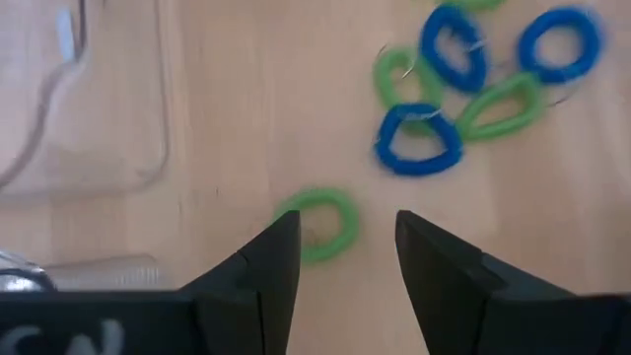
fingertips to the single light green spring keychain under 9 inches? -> yep
